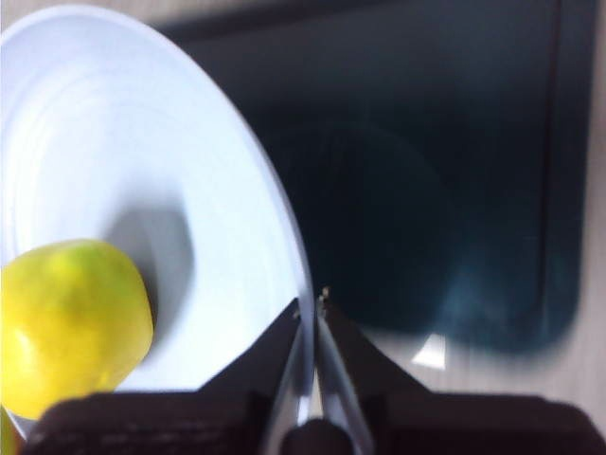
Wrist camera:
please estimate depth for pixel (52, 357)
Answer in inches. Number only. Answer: 6.1
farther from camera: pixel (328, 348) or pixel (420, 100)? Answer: pixel (420, 100)
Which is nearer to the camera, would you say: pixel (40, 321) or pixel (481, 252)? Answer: pixel (40, 321)
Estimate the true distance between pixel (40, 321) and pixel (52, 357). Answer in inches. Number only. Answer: 0.5
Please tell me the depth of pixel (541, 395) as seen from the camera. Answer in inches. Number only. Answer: 6.9
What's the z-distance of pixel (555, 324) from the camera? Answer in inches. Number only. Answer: 6.6
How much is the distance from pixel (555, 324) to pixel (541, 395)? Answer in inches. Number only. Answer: 1.3
